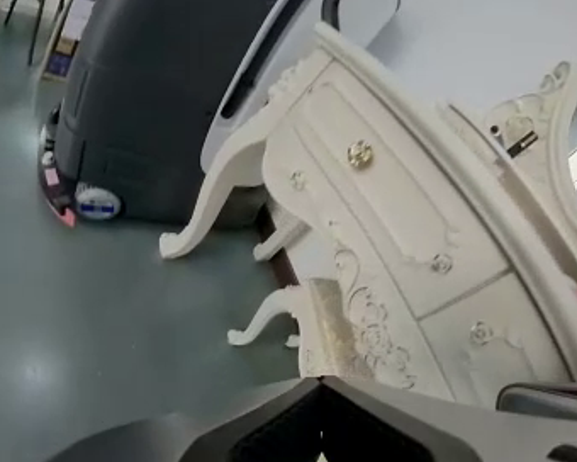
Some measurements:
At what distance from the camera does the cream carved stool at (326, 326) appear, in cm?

44.9

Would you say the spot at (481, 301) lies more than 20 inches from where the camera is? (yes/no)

no

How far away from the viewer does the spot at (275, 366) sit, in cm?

77.3

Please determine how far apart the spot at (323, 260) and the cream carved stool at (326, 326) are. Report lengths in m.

0.437

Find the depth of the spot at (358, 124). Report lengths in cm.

31.5

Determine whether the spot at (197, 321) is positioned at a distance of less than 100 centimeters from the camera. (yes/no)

yes

